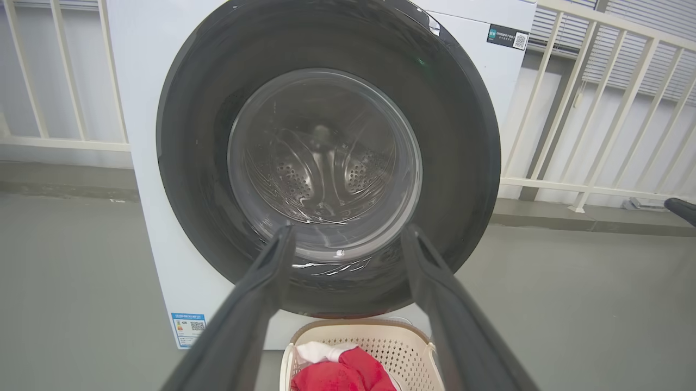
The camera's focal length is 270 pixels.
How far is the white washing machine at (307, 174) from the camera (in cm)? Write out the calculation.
Actual size ≈ 54.7 cm
Edge pixels: (136, 174), (498, 174)
Size in pixels = 498 - 136 = 362 px
Distance = focal length × actual size / size in pixels = 270 × 54.7 / 362 = 40.8 cm
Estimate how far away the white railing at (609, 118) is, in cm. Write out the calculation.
Actual size ≈ 89.4 cm
Edge pixels: (593, 193), (630, 21)
Size in pixels = √((630 - 593)² + (193 - 21)²) = 176 px
Distance = focal length × actual size / size in pixels = 270 × 89.4 / 176 = 137.1 cm
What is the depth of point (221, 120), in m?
0.39
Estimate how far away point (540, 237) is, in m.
1.29
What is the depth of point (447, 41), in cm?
33.2
